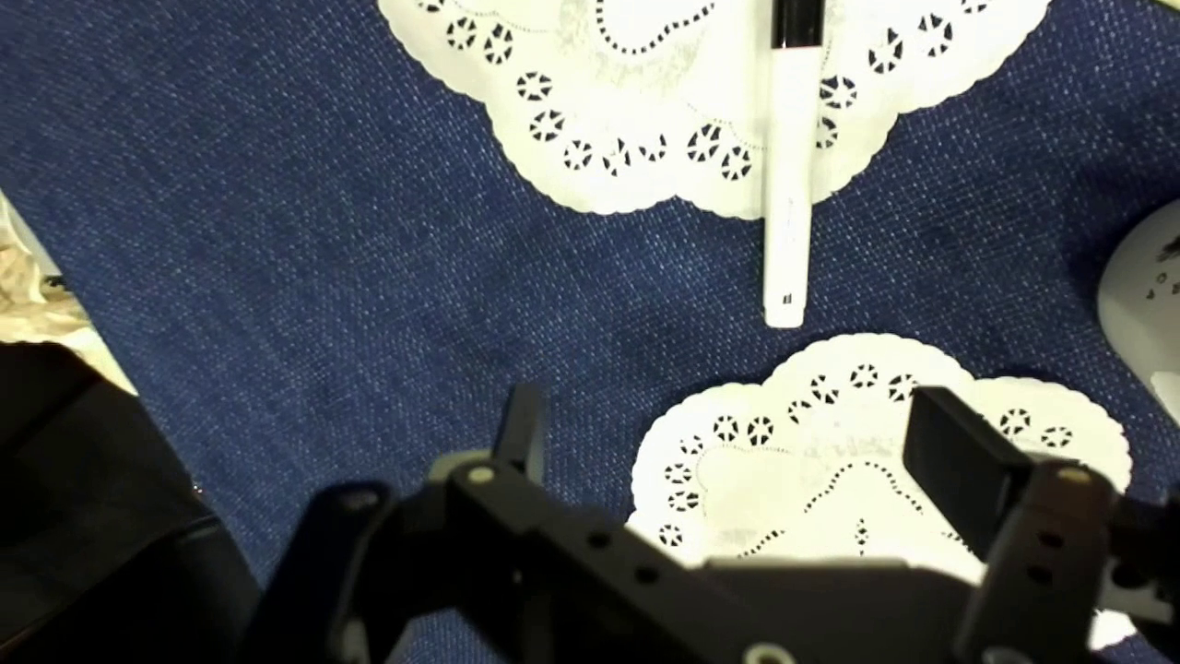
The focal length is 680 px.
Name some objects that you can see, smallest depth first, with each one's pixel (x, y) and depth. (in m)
1. white marker pen: [795, 67], 0.238 m
2. white lace paper doily: [603, 106], 0.259 m
3. white lace paper doily: [805, 462], 0.302 m
4. blue denim tablecloth: [313, 260], 0.308 m
5. black bag: [109, 546], 1.436 m

